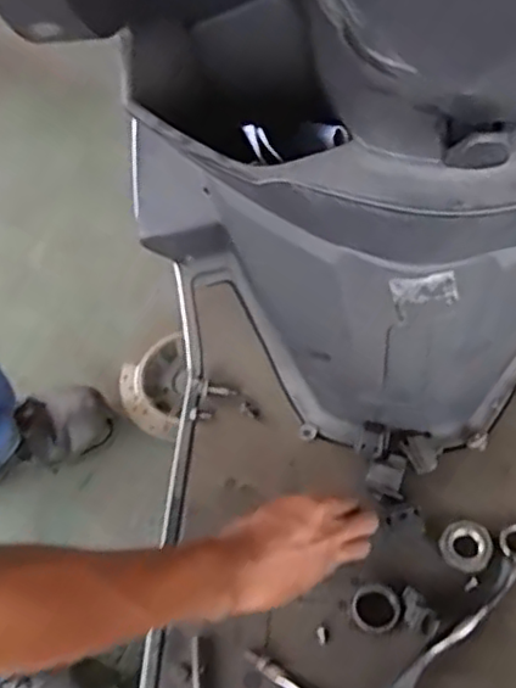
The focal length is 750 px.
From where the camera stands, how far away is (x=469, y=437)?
0.702 metres

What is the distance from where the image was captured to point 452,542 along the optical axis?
25.59 inches

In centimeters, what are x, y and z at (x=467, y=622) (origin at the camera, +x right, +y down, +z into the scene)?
(17.5, 23.3, 60.4)

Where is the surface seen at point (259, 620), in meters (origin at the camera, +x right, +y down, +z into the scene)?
(0.002, 0.237, 0.634)

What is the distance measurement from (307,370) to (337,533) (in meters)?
0.166

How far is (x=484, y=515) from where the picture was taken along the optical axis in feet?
2.159

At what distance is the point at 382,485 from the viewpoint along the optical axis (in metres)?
0.673

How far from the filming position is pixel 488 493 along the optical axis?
66.7cm

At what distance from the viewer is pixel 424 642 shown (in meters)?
0.597

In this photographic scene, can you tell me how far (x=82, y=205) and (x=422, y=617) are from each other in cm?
103.0

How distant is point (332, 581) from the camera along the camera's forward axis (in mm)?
651

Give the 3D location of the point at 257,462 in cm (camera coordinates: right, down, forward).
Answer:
(0.1, 11.5, 72.0)

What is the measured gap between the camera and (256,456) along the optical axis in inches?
28.51

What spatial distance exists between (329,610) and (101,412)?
635 mm

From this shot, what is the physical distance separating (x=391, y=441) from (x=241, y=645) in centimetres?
22.7

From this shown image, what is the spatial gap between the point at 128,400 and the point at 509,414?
26.45 inches

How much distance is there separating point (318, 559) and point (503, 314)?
23.7cm

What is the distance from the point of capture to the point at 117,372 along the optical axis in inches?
50.46
